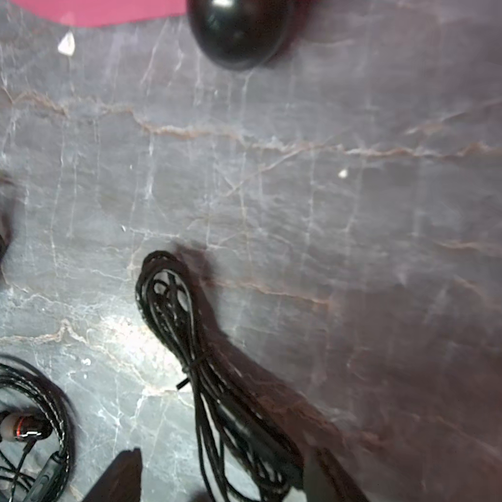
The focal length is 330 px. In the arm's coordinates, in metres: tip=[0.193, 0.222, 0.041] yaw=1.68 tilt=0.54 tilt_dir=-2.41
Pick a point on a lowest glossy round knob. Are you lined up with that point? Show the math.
Lowest glossy round knob: at (239, 29)
Spot straight below the gripper: (236, 440)
Error right in the image: about 0.006 m
Error up in the image: about 0.115 m
Image right, in the arm's axes = (cos(yaw), sin(yaw)) = (cos(1.68), sin(1.68)) = (-0.109, 0.994)
Image up, in the arm's axes = (-sin(yaw), cos(yaw)) = (-0.994, -0.109)
Move = error right * image right + error up * image up = 0.006 * (-0.109, 0.994) + 0.115 * (-0.994, -0.109) = (-0.115, -0.007) m
New position = tip + move = (0.193, 0.222) + (-0.115, -0.007) = (0.078, 0.215) m
Distance to move = sqrt((-0.115)^2 + (-0.007)^2) = 0.115 m
Lined up (within 0.02 m)? 0.115 >= 0.02, so no
